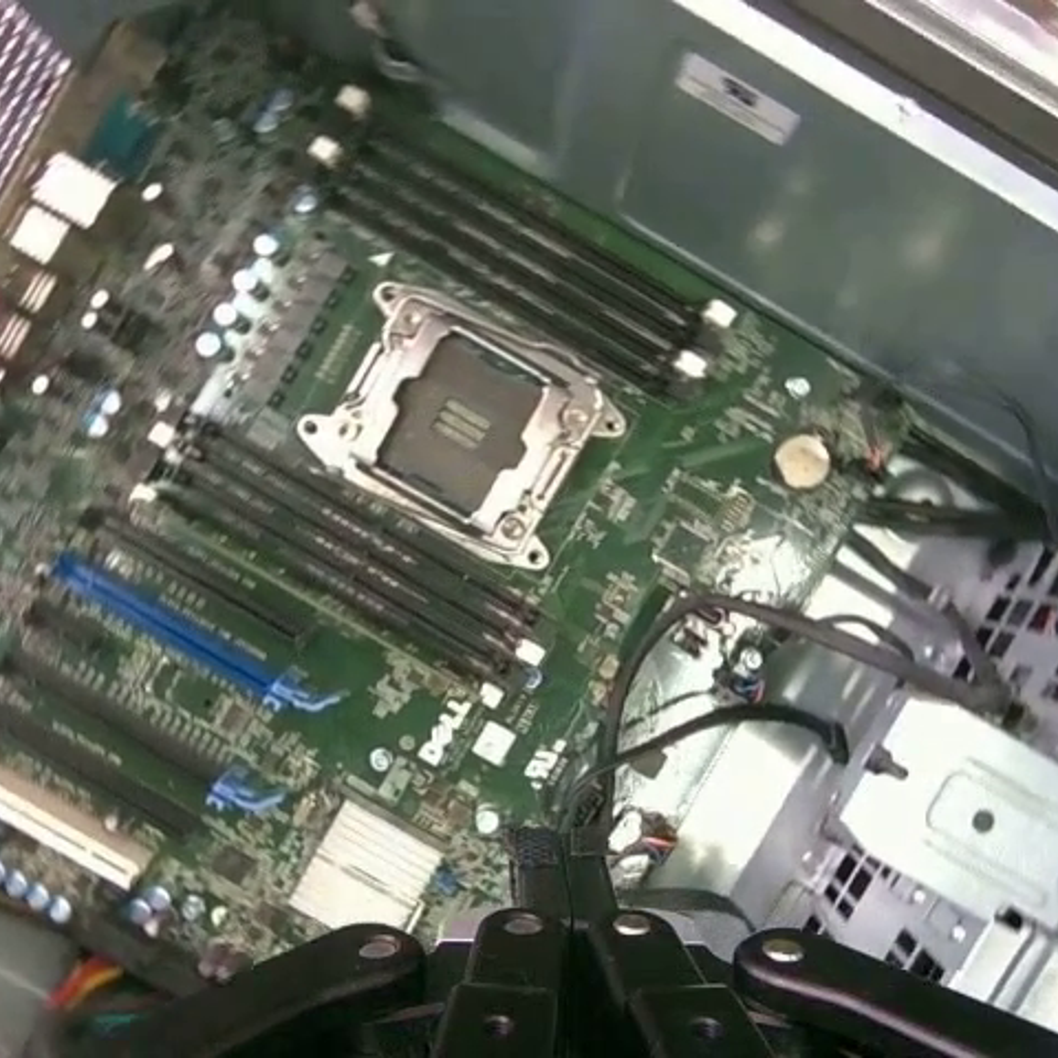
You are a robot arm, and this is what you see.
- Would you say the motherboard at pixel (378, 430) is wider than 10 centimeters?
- Yep.
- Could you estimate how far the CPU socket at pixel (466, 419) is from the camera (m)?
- 0.315 meters.
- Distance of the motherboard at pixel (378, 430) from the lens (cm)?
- 30.9 centimeters.
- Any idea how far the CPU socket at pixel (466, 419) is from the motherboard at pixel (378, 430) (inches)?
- 1.3 inches.
